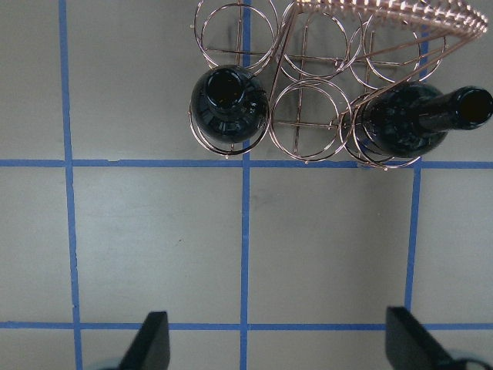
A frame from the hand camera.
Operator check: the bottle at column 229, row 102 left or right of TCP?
Measured against the claw, the bottle at column 229, row 102 lies left.
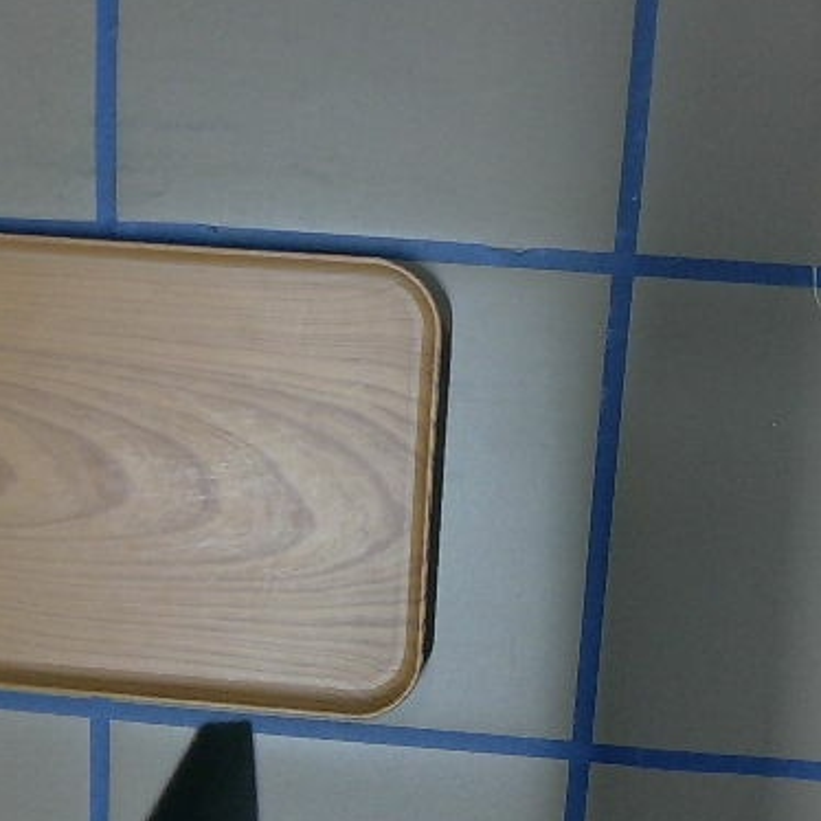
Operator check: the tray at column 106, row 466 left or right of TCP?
Measured against the claw, the tray at column 106, row 466 lies left.
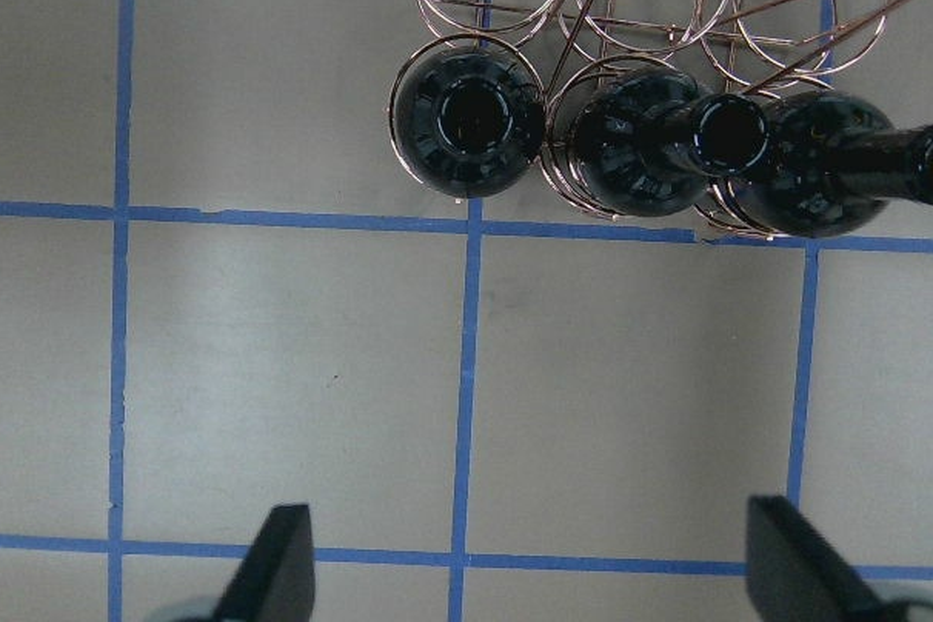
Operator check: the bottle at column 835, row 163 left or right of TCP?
Measured against the claw, the bottle at column 835, row 163 lies right.
